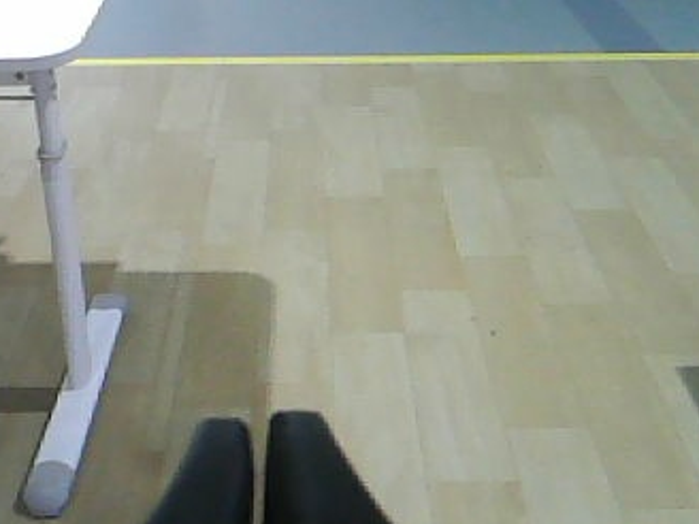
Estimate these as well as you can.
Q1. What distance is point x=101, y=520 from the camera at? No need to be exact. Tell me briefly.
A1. Roughly 1.3 metres from the viewpoint.

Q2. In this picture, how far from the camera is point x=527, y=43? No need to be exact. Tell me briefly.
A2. 3.1 metres or so.

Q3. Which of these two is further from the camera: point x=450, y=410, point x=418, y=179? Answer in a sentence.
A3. Point x=418, y=179, it's more distant.

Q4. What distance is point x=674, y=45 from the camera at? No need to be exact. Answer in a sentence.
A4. Its depth is about 3.1 metres.

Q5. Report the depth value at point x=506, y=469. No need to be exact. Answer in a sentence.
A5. It's 1.5 metres away.

